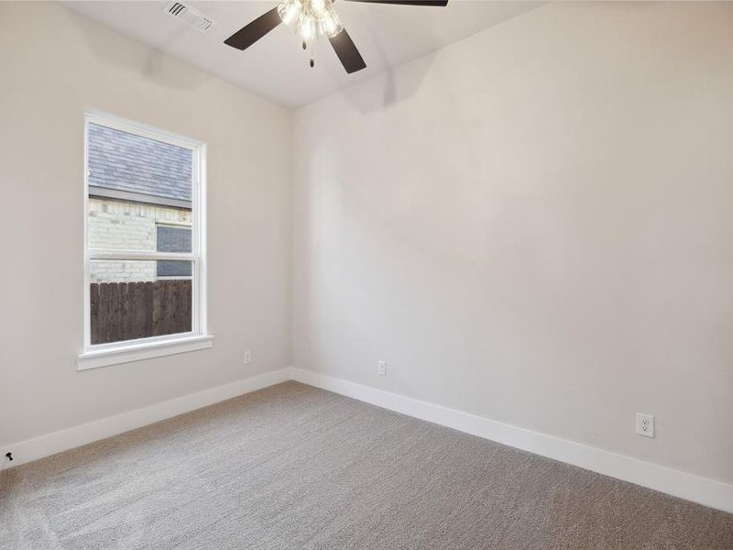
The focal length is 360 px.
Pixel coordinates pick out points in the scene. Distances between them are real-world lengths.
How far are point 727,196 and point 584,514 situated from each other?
1.79m

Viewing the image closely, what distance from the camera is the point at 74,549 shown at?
5.24ft

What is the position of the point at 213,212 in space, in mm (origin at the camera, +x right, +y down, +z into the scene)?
(-1393, -575, 3311)

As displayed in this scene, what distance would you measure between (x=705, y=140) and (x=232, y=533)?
310cm

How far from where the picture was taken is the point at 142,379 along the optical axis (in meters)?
2.86

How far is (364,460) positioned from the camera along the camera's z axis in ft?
7.67

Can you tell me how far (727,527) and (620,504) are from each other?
0.43 meters

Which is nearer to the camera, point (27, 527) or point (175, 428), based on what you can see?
point (27, 527)

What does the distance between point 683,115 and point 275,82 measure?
10.2 ft

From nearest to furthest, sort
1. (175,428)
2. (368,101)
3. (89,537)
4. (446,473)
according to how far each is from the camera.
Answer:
(89,537) < (446,473) < (175,428) < (368,101)

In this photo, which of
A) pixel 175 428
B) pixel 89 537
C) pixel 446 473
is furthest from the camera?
pixel 175 428

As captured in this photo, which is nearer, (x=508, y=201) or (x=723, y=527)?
(x=723, y=527)

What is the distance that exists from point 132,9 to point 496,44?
8.27 feet

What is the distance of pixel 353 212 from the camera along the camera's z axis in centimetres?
344

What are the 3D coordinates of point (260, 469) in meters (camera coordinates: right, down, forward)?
(-0.65, 1.20, 2.23)

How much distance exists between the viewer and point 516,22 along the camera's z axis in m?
2.48

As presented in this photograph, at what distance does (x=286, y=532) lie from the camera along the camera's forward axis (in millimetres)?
1706

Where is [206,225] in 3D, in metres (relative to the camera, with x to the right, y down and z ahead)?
(-1.44, -0.44, 3.26)

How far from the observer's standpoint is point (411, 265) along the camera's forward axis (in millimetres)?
3047

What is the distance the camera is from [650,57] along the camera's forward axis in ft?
6.64

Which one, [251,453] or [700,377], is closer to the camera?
[700,377]

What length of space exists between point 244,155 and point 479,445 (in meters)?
3.27

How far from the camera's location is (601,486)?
2038 mm
